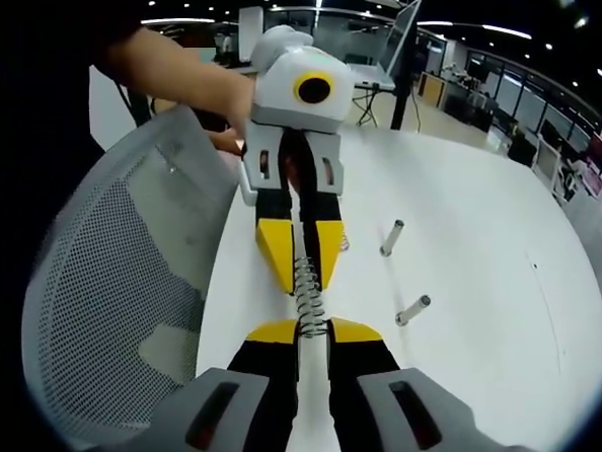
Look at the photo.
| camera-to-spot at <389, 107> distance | 3.072 m |
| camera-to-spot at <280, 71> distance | 0.111 m |
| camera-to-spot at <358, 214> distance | 0.317 m |
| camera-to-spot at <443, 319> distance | 0.201 m |
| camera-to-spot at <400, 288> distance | 0.235 m |
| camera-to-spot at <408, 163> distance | 0.426 m |
